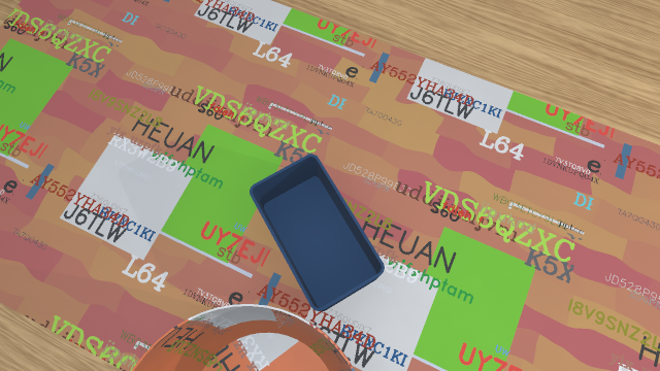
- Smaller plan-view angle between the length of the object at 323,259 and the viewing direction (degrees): 25°
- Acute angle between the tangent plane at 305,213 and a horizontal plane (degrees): 0°
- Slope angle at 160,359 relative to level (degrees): 82°
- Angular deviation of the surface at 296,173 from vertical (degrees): 0°
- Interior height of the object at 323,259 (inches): 1.7 inches
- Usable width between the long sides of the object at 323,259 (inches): 1.9 inches
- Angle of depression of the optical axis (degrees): 73°
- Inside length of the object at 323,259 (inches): 3.5 inches
